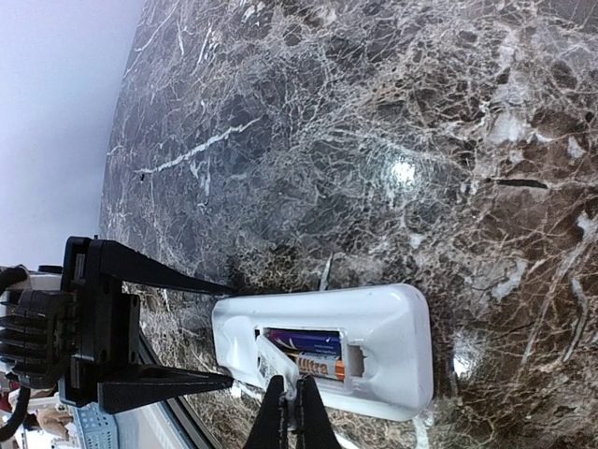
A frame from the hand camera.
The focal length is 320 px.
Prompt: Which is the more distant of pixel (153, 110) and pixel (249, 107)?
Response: pixel (153, 110)

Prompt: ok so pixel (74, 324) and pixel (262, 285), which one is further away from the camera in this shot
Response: pixel (262, 285)

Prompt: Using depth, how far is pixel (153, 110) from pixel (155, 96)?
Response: 0.7 inches

